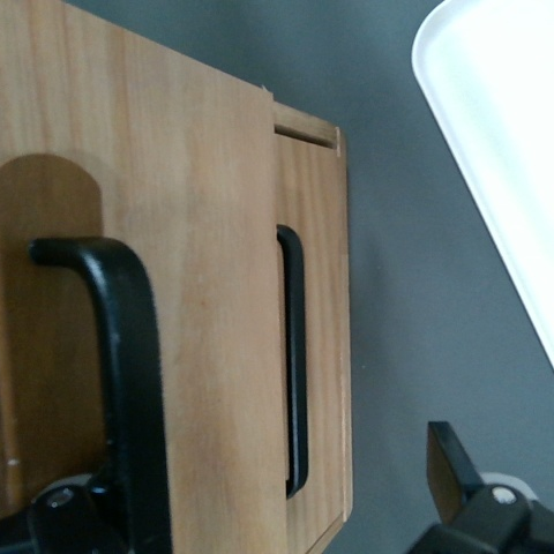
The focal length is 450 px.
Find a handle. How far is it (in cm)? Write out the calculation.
Position in the image: (294, 294)
Edges: (289, 227), (299, 489)
Size in the image = √((299 - 289)² + (489 - 227)²) = 262 px
True size ≈ 16.0 cm
Distance from the camera = focal length × true size / size in the image = 450 × 16.0 / 262 = 27.5 cm
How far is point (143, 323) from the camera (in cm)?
11.2
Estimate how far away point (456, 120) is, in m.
0.321
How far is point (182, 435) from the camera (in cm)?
17.3
